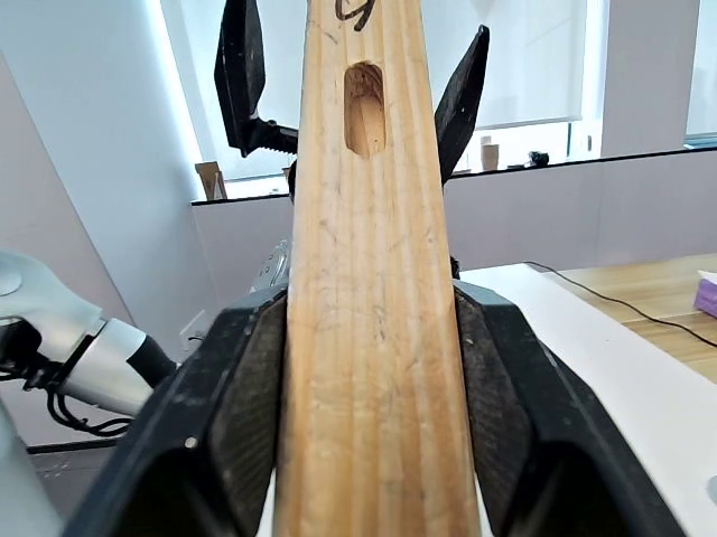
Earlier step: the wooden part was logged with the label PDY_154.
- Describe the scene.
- A long piece of light wood with an oval slot and a dark handwritten mark is held upright between black gripper jaws. Behind it are a white surface, part of a wooden tabletop with a black cable, and a white and grey robot arm on the left. Bright windows with pale blinds line the back of the room.
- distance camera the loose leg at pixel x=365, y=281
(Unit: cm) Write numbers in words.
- eight centimetres
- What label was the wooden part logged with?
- The wooden part was logged with the label PDY_154.
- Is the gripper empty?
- No, it is holding a piece of wood.
